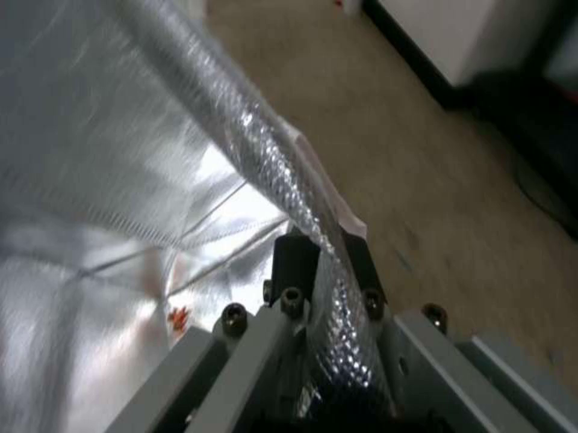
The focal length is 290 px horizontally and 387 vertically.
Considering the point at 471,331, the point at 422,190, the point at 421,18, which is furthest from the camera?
the point at 421,18

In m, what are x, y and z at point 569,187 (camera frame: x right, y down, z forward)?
(0.612, -0.052, 0.625)

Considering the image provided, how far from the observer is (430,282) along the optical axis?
519mm

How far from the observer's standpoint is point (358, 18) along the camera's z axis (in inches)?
39.26

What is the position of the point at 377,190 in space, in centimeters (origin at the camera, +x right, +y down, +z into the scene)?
(18.5, -4.6, 61.0)

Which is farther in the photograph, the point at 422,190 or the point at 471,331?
the point at 422,190

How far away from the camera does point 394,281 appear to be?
0.509m

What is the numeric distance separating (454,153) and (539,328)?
34.1 centimetres

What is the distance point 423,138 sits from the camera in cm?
72.9

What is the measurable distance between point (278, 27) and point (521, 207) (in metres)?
0.742

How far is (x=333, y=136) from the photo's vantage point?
26.61 inches

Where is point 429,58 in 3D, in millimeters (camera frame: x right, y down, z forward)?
(406, -350, 832)

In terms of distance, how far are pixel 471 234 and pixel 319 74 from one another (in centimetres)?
47.7

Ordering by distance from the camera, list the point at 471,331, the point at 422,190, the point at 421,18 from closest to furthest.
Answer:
the point at 471,331 < the point at 422,190 < the point at 421,18

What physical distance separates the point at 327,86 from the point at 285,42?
0.186 meters

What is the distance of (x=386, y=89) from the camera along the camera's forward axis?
2.659ft

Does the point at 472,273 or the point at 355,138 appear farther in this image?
the point at 355,138

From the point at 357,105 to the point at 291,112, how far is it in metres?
0.182

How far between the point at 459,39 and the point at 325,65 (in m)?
0.347

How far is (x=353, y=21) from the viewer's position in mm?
982

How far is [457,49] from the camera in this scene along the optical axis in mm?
749

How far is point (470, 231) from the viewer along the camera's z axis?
1.965 feet

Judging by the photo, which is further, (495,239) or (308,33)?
(308,33)
